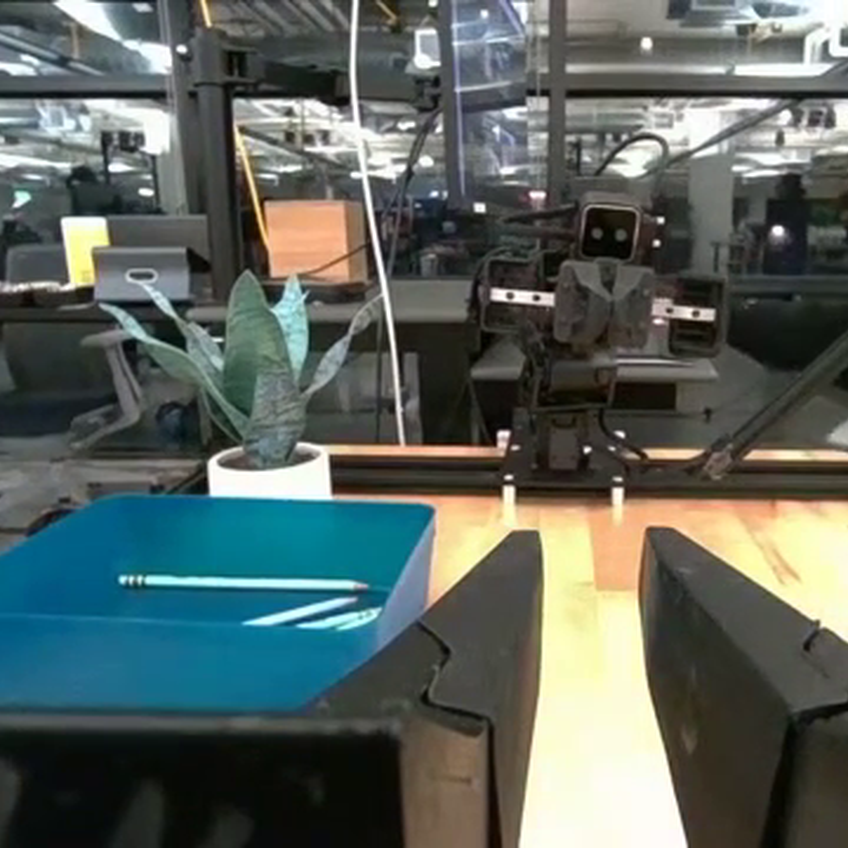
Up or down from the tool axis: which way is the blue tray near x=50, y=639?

down

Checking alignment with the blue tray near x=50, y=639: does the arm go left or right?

left

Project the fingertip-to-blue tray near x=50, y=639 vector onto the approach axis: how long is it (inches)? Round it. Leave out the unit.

9

